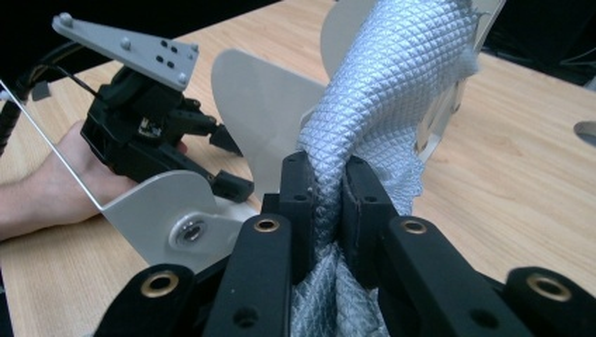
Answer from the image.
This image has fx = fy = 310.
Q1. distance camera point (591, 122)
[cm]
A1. 33.9 cm.

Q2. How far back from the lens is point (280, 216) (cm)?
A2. 7.5 cm.

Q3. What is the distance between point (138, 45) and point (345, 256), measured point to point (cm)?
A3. 17.9 cm.

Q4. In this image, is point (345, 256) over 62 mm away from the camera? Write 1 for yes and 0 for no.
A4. 1

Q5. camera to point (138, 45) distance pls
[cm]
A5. 18.6 cm.

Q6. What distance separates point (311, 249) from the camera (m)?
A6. 0.082 m.

